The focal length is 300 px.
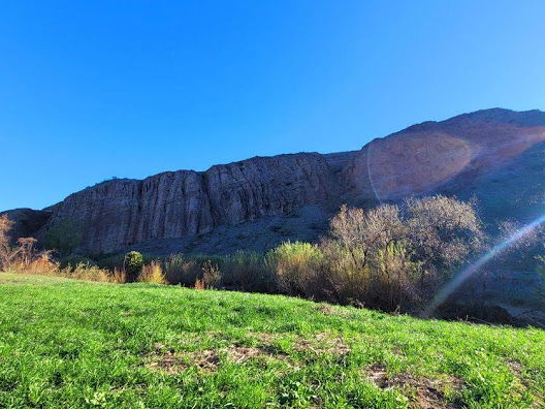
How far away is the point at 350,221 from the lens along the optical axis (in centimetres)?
1587

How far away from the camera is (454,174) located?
36.7 m

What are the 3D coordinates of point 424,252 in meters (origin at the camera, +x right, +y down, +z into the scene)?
(7.02, 2.25, 14.59)

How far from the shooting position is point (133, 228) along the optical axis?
142 feet

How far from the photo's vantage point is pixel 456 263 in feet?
50.7

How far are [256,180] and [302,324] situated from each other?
39.7 metres

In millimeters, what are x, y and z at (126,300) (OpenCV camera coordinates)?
(-3733, 2438, 7464)

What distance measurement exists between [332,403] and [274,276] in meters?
12.6

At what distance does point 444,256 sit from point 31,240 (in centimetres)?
3851

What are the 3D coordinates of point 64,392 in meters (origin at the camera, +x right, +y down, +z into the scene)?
(-1.83, 1.66, 2.54)

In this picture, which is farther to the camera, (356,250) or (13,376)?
(356,250)

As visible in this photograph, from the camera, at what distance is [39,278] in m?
13.7

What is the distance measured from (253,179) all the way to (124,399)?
42695 mm

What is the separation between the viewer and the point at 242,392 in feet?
9.05

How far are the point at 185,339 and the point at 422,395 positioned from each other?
10.1 ft

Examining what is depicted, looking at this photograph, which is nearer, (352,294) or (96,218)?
(352,294)

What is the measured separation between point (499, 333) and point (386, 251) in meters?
6.51

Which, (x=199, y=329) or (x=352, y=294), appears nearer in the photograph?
(x=199, y=329)

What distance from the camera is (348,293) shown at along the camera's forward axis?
12.0 metres

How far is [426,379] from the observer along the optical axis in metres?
3.49

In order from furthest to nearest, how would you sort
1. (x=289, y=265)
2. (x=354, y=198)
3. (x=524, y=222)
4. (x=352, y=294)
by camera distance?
1. (x=354, y=198)
2. (x=524, y=222)
3. (x=289, y=265)
4. (x=352, y=294)

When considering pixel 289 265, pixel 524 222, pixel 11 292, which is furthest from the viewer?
pixel 524 222

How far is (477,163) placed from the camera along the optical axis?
36.5 metres
